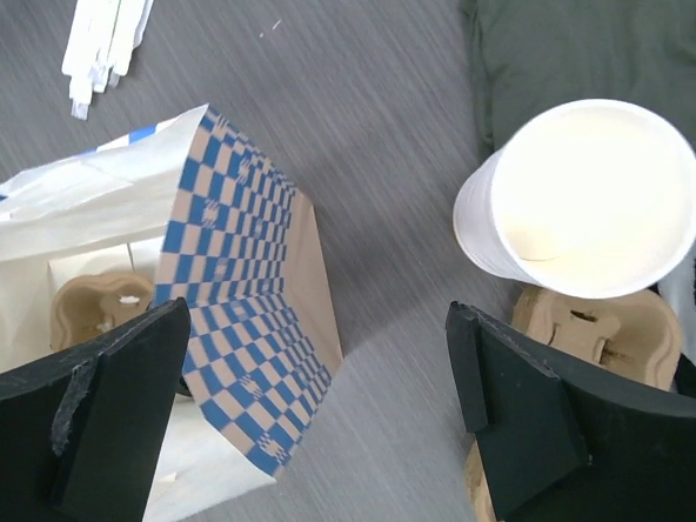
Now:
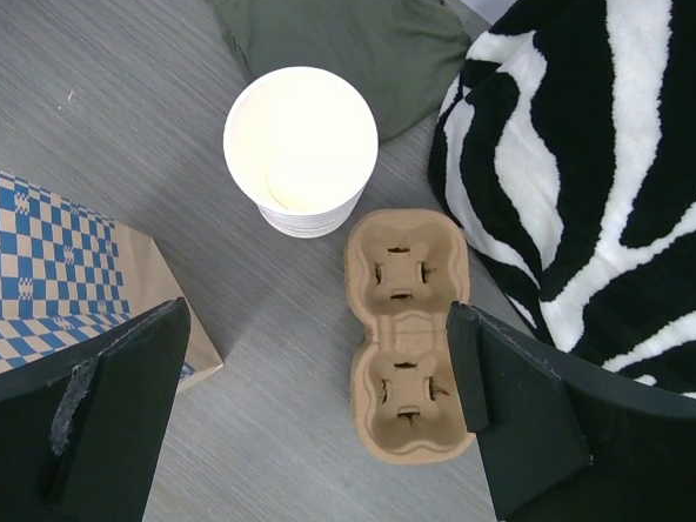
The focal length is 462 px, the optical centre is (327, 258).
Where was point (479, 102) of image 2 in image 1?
out of view
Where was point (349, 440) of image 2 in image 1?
[444, 486]
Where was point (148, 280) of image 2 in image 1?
[301, 254]
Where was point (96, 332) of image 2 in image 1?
[265, 325]
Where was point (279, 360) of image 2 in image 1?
[400, 377]
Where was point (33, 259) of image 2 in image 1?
[235, 235]
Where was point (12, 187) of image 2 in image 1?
[242, 152]
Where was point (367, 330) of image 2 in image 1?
hidden
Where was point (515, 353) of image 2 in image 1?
on the gripper
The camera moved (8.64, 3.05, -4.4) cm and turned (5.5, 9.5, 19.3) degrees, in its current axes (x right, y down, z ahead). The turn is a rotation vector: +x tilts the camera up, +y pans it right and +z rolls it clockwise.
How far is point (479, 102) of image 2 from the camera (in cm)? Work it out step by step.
In image 1: out of view, so can't triangulate
Depth ≈ 41.2 cm
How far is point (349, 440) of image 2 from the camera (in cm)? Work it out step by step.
In image 1: (444, 486)
Lens distortion: small
Corrected for the turn = (444, 486) rotated by (-5.5, -9.5, -19.3) degrees = (446, 492)
Parallax in x = 446 − 349 = 97 px
Pixels from centre = 446 − 327 = 119 px
Depth = (focal length × move right − pixels from centre × move ahead) ÷ parallax = (462 × 8.64 − 119 × (-4.4)) ÷ 97 = (3991.68 − (-523.6)) ÷ 97 = 4515.28 ÷ 97 = 46.5 cm
